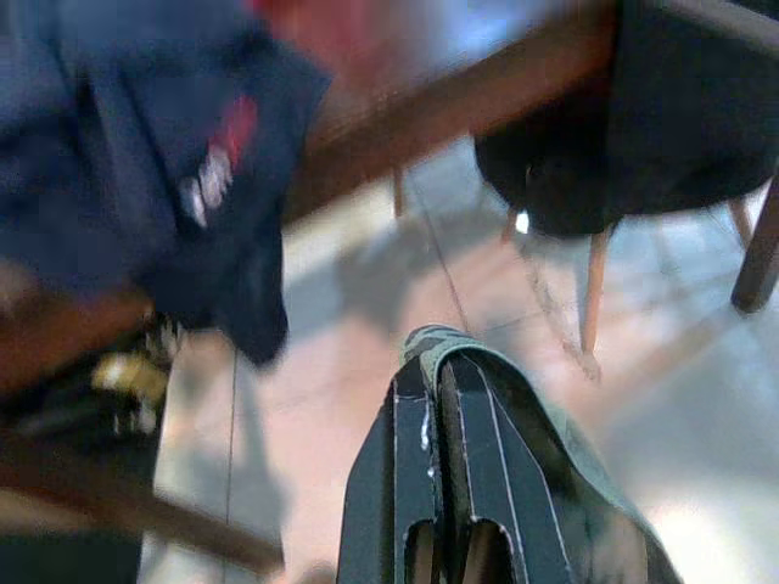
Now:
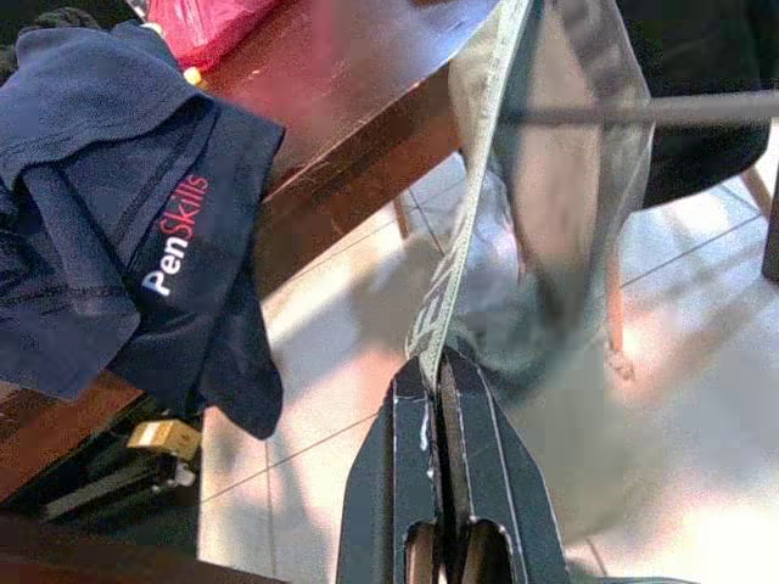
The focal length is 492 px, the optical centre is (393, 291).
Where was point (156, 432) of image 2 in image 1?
[122, 375]
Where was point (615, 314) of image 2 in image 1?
[591, 315]
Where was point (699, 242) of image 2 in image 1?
[679, 262]
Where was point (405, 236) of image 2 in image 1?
[399, 217]
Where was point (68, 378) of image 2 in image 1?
[91, 284]
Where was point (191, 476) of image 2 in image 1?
[154, 418]
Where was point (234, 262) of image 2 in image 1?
[271, 196]
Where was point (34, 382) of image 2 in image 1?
[57, 283]
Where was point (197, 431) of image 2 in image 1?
[164, 378]
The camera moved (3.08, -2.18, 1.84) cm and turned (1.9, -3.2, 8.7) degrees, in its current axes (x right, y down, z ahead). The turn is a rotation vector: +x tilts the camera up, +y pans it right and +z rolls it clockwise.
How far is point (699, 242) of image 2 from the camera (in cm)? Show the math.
Match in image 1: (679, 262)
Lens distortion: small
With the camera's turn undone = (679, 262) rotated by (-1.9, 3.2, -8.7) degrees = (709, 231)
Parallax in y = 231 − 242 = -11 px
Pixels from centre = 231 − 291 = -60 px
Depth = (focal length × move down − pixels from centre × move ahead) ÷ parallax = (492 × (-2.18) − (-60) × 1.84) ÷ (-11) = (-1072.56 − (-110.4)) ÷ (-11) = -962.16 ÷ (-11) = 87.5 cm
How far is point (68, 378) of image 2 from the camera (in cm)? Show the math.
Match in image 1: (91, 284)
Lens distortion: small
With the camera's turn undone = (91, 284) rotated by (-1.9, 3.2, -8.7) degrees = (131, 343)
Parallax in x = 131 − 68 = 63 px
Pixels from centre = 131 − 393 = -262 px
Depth = (focal length × move right − pixels from centre × move ahead) ÷ parallax = (492 × 3.08 − (-262) × 1.84) ÷ 63 = (1515.36 − (-482.08)) ÷ 63 = 1997.44 ÷ 63 = 31.7 cm
